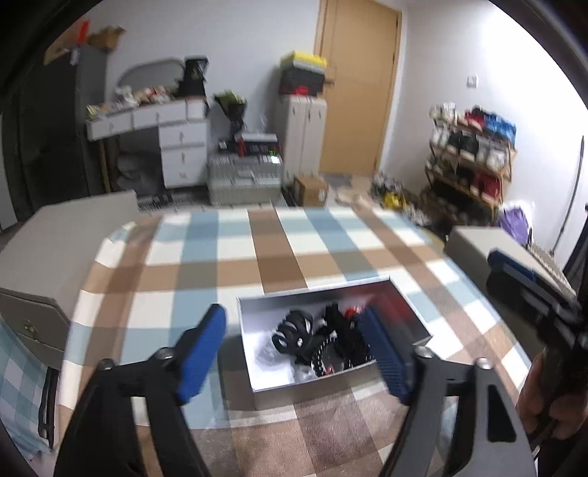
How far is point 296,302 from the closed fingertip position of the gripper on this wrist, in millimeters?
105

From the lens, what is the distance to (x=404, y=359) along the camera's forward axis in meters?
0.068

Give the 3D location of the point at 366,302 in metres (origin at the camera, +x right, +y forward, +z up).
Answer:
(0.093, 0.274, -0.066)

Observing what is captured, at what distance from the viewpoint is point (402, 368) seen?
2.54 inches

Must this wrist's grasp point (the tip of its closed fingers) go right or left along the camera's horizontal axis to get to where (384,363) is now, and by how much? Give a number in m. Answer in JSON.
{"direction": "right", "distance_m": 0.037}

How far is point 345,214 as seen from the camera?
1.733ft

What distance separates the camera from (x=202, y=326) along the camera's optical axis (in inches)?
3.36

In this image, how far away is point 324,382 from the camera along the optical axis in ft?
0.529

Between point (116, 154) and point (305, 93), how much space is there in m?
1.612

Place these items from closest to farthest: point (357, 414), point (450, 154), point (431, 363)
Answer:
point (431, 363) < point (357, 414) < point (450, 154)

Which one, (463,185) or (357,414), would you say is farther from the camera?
(463,185)

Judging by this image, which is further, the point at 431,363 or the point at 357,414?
the point at 357,414

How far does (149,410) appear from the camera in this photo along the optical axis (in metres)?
0.040

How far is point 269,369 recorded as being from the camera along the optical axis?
0.212 metres

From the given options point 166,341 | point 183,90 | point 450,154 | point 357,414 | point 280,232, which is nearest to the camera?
point 357,414

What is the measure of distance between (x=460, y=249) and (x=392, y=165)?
2068 mm

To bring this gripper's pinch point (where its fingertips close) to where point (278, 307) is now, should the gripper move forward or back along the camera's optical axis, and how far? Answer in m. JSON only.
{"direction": "forward", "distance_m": 0.100}

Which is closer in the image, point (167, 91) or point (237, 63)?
point (167, 91)

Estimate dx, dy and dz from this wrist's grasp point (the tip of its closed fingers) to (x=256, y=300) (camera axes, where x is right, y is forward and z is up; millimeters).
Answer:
(-37, 87, -14)

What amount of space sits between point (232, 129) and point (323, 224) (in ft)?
5.041

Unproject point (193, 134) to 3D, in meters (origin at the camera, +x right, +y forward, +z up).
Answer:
(-0.677, 1.260, 0.779)

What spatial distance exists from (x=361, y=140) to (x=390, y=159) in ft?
1.305

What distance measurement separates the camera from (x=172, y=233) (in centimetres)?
39.0

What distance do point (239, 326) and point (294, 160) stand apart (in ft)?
4.823

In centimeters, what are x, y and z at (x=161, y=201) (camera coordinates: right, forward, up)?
(-98.9, 145.4, 37.0)

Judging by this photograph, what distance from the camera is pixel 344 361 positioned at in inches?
8.80

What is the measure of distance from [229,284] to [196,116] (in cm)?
142.4
